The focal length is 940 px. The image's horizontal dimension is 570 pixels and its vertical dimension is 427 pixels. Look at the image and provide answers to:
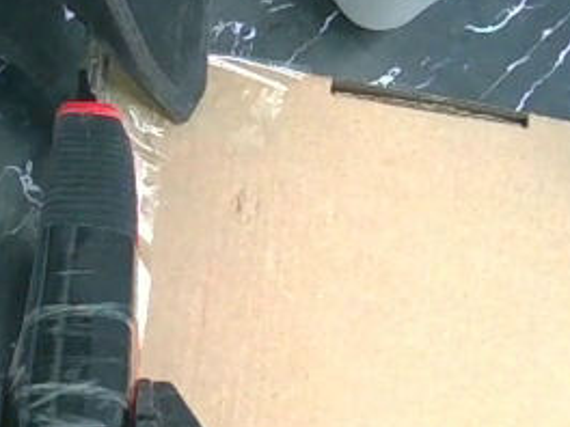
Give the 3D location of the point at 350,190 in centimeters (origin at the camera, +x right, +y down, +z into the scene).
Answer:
(1.7, -0.6, 26.6)

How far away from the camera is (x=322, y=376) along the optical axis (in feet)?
0.844

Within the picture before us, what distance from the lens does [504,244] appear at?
10.95 inches

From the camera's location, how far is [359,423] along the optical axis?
0.850 ft

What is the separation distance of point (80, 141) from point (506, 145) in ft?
0.508

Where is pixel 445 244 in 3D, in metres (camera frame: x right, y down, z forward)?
(0.043, 0.009, 0.273)

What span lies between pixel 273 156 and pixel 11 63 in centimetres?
10.2

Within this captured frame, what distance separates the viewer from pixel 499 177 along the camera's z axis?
0.918 feet

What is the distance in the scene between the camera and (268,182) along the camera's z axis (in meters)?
0.259

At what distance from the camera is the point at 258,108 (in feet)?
0.853

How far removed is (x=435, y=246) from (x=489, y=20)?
120mm

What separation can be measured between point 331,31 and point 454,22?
0.152ft

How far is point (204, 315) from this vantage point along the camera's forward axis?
0.249 m

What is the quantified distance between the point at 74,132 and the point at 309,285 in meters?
0.110

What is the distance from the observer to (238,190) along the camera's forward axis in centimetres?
25.6

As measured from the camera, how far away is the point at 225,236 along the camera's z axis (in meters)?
0.253

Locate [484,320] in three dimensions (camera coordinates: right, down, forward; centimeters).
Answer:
(5.4, 3.0, 27.4)

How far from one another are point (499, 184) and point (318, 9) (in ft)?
0.323
